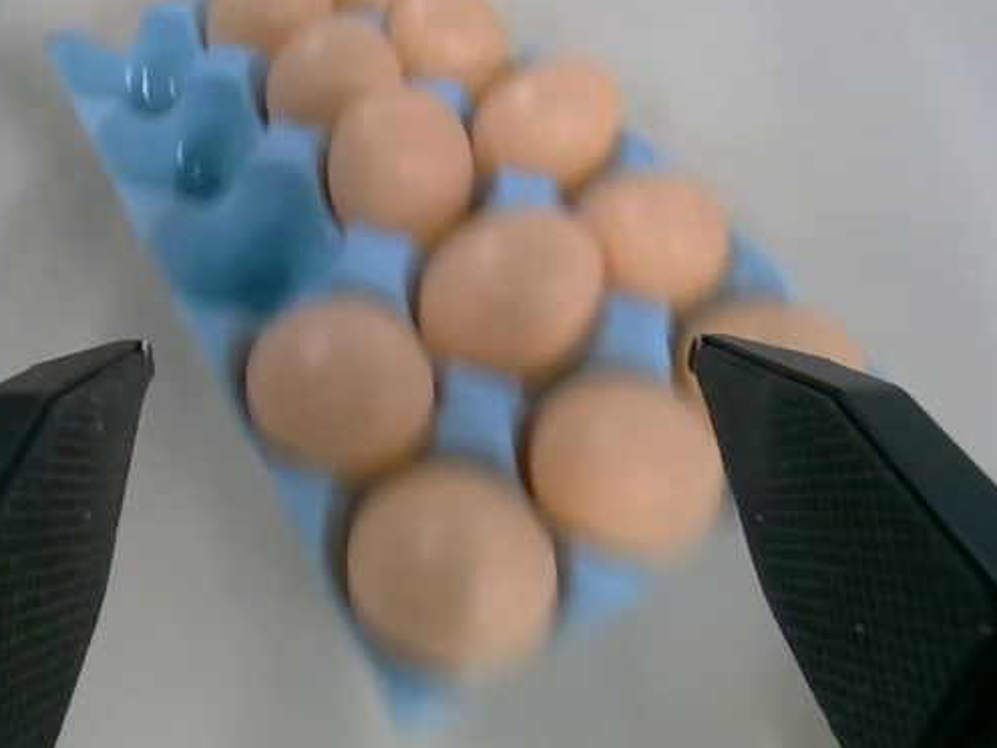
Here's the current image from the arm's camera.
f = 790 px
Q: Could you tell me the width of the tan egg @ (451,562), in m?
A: 0.041 m
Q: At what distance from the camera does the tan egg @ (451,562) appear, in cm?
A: 14.7 cm
